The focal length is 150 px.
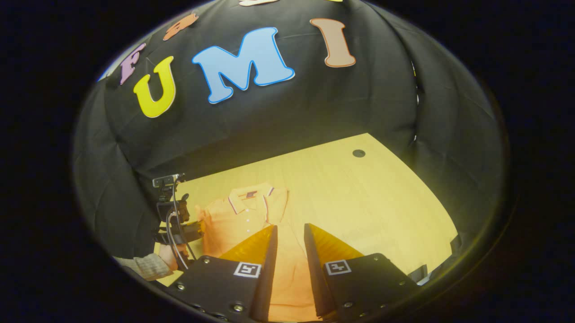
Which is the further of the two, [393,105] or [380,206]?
[393,105]

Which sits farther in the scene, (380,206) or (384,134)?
(384,134)

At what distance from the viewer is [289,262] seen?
281mm

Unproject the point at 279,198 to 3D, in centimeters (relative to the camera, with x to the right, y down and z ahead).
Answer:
(-2.9, 13.0, 47.4)

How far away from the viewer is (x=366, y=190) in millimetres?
400

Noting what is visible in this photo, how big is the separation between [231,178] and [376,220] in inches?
24.19

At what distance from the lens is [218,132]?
59.5 cm

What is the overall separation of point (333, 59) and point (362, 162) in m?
0.51

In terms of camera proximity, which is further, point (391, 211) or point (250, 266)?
point (391, 211)

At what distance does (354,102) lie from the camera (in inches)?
21.83

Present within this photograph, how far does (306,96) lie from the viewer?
0.54 metres

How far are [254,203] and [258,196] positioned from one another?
0.123ft

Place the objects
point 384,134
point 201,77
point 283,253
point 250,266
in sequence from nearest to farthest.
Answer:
point 250,266, point 283,253, point 201,77, point 384,134

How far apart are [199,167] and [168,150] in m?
0.23

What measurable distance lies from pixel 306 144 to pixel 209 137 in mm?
467

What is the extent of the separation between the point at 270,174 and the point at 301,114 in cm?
32.3

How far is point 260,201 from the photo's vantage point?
484 mm

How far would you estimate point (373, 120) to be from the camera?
1.962 ft

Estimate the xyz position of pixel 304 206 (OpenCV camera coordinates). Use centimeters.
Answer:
(5.1, 14.4, 42.8)

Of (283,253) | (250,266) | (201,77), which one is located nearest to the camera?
(250,266)

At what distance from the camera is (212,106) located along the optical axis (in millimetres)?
518

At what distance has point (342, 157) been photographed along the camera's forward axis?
56.9 cm

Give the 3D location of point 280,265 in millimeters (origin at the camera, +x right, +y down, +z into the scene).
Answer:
(-20, 284, 275)
